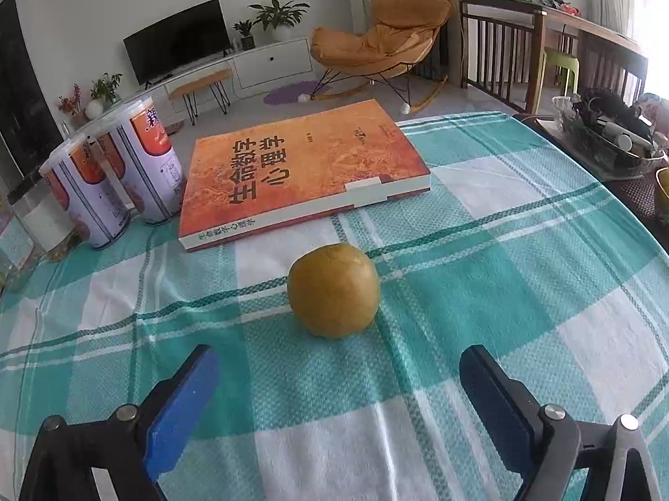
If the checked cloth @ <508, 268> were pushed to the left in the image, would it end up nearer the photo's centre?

yes

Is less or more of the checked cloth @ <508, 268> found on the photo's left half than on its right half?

less

